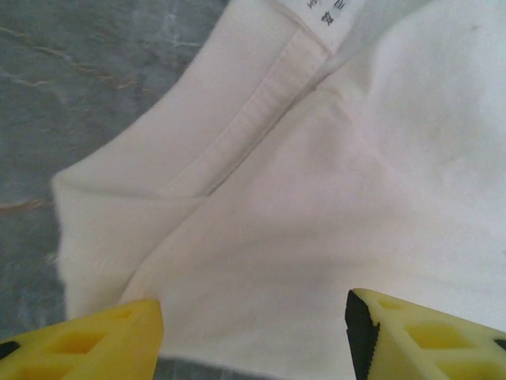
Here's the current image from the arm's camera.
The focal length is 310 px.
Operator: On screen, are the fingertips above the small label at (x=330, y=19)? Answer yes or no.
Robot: No.
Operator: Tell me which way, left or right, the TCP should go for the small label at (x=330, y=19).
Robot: I'm going with right.
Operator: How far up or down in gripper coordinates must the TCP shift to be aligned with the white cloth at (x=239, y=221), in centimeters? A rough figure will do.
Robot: Move the gripper 2 cm up.
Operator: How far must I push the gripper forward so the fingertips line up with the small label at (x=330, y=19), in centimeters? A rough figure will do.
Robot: Roughly 3 cm ahead of the tips.
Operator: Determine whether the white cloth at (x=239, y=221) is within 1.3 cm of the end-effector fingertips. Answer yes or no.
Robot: no
